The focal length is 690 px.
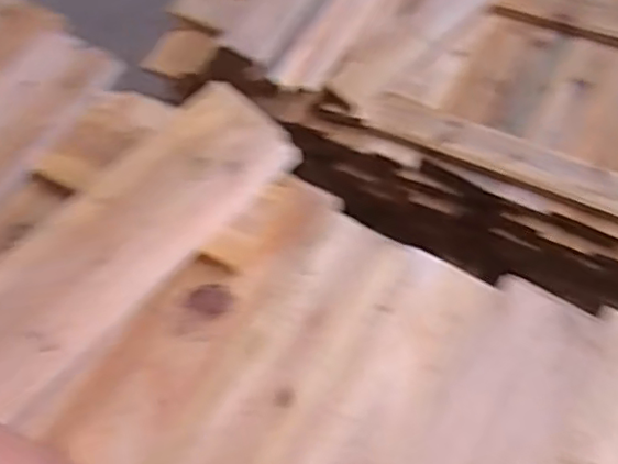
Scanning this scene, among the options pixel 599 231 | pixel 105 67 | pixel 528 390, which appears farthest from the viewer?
pixel 599 231

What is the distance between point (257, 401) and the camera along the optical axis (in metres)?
0.531

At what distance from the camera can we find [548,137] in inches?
40.82

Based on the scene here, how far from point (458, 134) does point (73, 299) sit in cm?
69.3

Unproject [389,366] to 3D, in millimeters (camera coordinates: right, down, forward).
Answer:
(63, 104, 532)

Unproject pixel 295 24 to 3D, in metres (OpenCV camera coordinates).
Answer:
(-0.022, -0.335, 1.104)

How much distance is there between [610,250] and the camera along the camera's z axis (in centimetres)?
100.0

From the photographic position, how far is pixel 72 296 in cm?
51.8

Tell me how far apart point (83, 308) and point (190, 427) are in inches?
4.71

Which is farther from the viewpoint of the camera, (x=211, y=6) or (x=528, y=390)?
(x=211, y=6)

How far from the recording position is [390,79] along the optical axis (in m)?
1.096

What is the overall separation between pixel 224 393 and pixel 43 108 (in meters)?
0.305

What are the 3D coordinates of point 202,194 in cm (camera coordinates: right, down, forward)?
(-8.5, -3.1, 55.8)

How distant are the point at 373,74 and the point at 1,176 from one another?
638mm

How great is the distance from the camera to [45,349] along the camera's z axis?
0.512 meters

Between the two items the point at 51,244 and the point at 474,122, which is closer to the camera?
the point at 51,244

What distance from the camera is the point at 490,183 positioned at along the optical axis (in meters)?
1.043

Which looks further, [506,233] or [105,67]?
[506,233]

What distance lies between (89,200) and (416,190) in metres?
0.655

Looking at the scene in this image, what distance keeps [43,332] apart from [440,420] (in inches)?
11.68

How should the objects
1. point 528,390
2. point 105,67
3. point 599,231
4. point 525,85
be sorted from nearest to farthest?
point 528,390 < point 105,67 < point 599,231 < point 525,85

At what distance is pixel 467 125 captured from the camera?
1048 mm

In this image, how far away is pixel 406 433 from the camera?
50.8 cm
